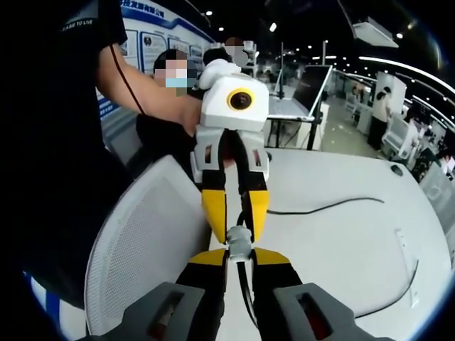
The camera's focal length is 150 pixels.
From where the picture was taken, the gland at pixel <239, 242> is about 0.111 m away.
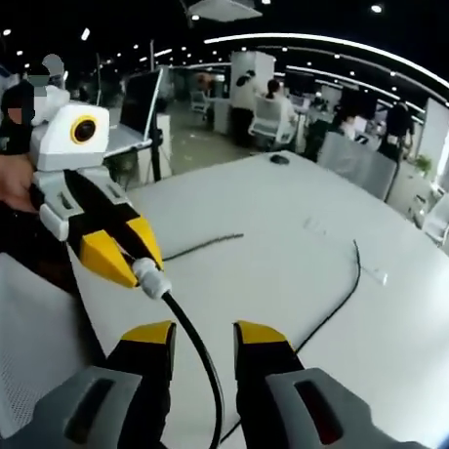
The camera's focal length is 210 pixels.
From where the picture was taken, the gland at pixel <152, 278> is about 0.139 m away.
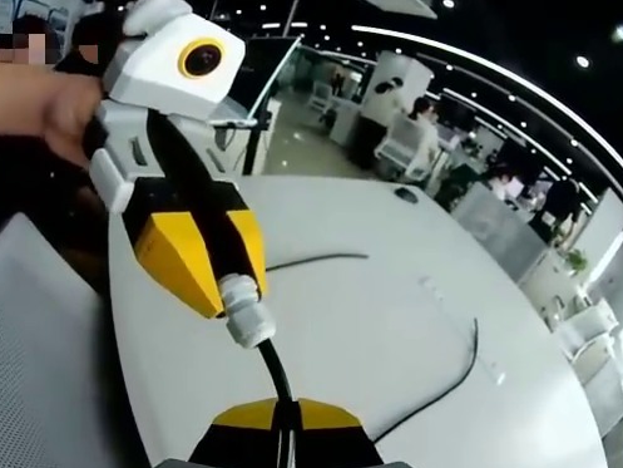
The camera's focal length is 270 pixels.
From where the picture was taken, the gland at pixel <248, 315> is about 0.109 m away.
